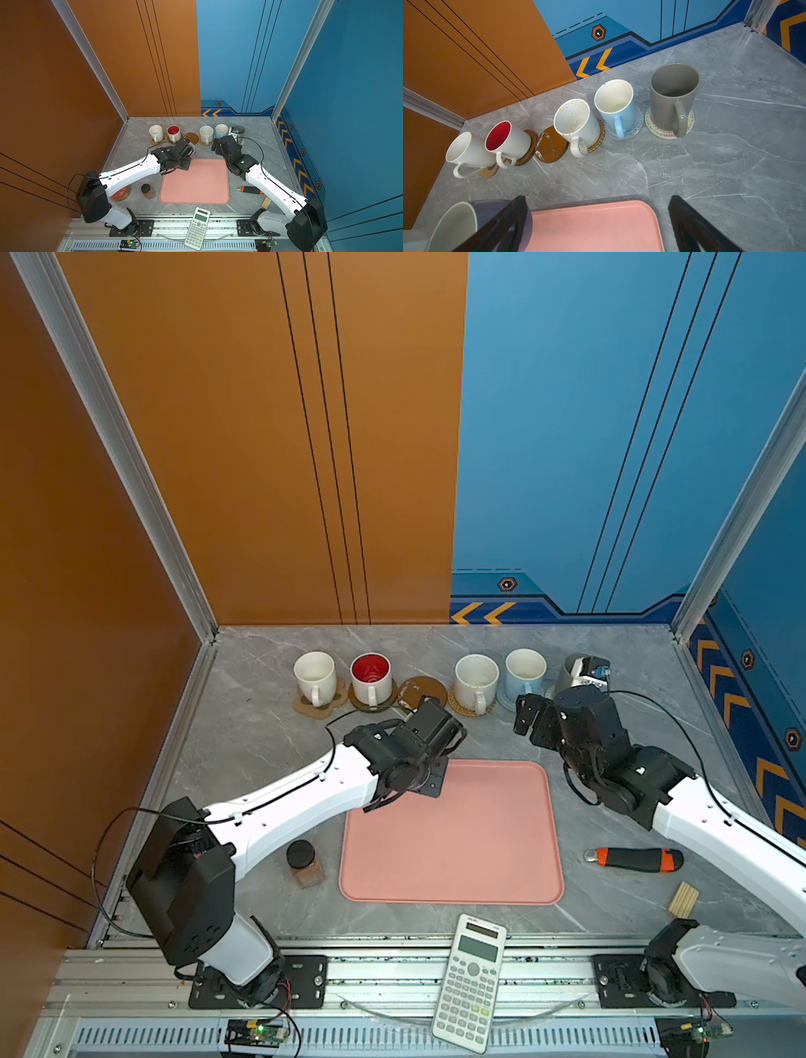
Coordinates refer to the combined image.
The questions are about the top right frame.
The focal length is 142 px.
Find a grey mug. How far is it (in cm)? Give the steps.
Pixel: (671, 98)
Endpoints: (650, 91), (692, 103)
Size in the image = sqrt((692 - 650)^2 + (103 - 91)^2) = 44 px
Physical size: about 7.6 cm
Distance from the camera = focal length * physical size / size in the image = 142 * 7.6 / 44 = 24.5 cm
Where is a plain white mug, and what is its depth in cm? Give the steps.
Pixel: (468, 150)
Endpoints: (459, 135), (476, 167)
Size in the image = sqrt((476 - 459)^2 + (167 - 135)^2) = 36 px
Physical size: about 10.3 cm
Distance from the camera = focal length * physical size / size in the image = 142 * 10.3 / 36 = 40.6 cm
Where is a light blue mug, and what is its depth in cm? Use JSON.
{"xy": [617, 104], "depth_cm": 34.9}
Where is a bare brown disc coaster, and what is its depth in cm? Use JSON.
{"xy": [553, 146], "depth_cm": 40.6}
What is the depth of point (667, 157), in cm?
30.4
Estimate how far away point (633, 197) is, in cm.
28.8
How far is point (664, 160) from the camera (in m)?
0.30
